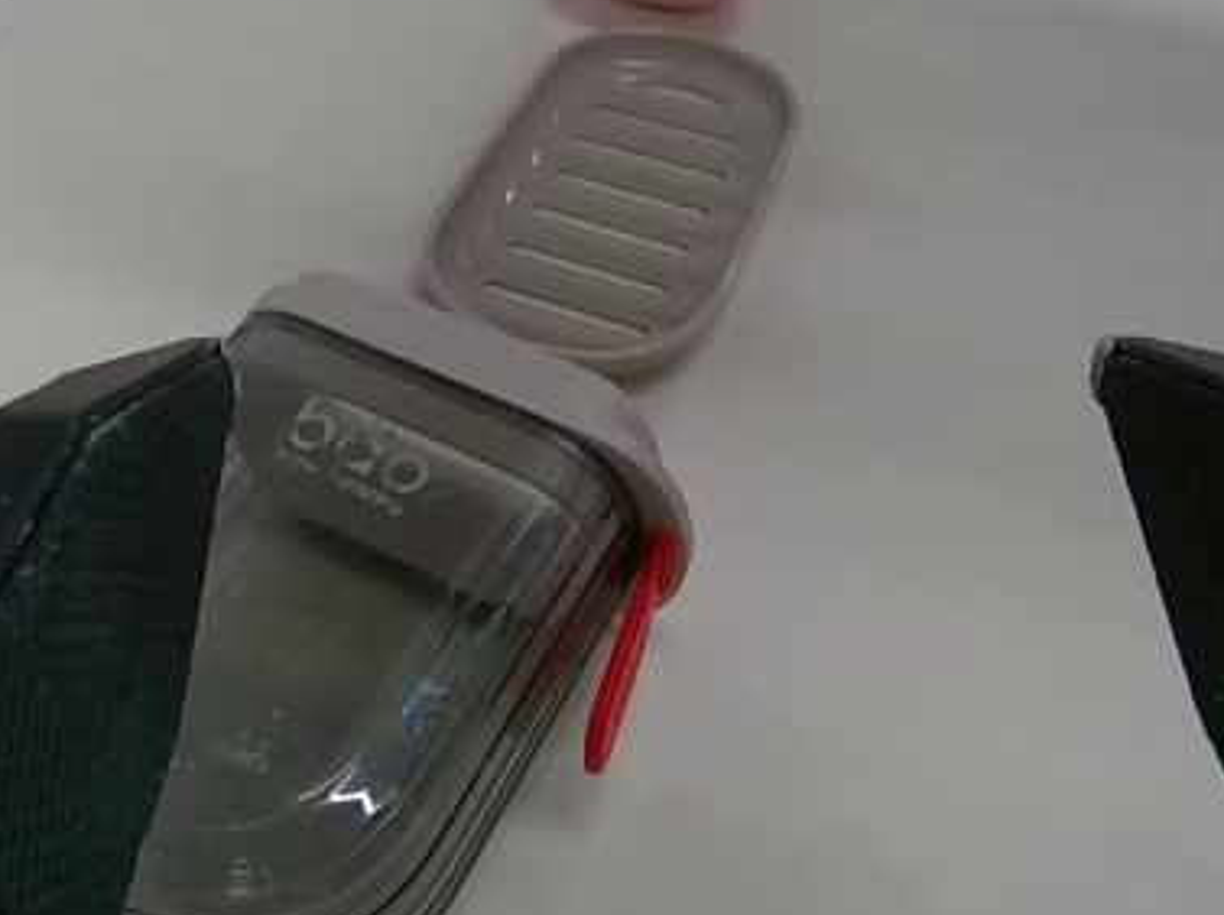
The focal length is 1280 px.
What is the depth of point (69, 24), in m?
0.321
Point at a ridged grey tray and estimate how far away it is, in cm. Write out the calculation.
Location: (618, 180)
Edge pixels: (490, 138), (751, 246)
Apparent size = √((751 − 490)² + (246 − 138)²) = 282 px
True size ≈ 6.1 cm
Distance from the camera = focal length × true size / apparent size = 1280 × 6.1 / 282 = 27.7 cm
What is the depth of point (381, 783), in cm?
16.1
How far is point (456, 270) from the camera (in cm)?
25.4
